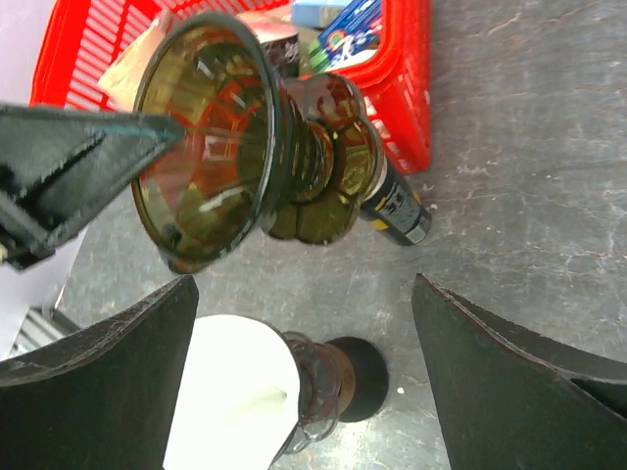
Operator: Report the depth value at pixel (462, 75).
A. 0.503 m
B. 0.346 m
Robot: A
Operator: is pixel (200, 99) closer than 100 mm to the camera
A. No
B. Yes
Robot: A
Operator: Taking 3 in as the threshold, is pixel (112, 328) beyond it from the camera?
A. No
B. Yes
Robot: B
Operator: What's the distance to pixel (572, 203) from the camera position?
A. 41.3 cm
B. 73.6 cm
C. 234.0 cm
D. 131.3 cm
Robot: A
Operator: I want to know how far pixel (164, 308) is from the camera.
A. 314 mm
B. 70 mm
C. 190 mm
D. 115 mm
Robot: D
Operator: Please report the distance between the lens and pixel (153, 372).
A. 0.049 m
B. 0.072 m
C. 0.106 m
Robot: C
